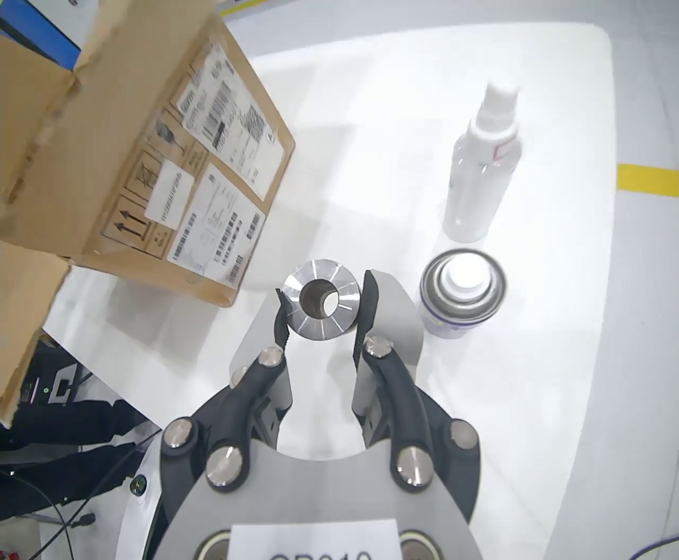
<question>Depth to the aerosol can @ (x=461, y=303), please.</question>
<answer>13.4 cm</answer>
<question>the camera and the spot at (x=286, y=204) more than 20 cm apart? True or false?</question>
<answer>true</answer>
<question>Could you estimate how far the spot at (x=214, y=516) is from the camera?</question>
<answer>5.8 cm</answer>
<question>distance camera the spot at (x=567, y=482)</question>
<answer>16.9 cm</answer>
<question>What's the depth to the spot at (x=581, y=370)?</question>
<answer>18.2 cm</answer>
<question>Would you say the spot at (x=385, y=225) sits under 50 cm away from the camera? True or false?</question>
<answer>true</answer>
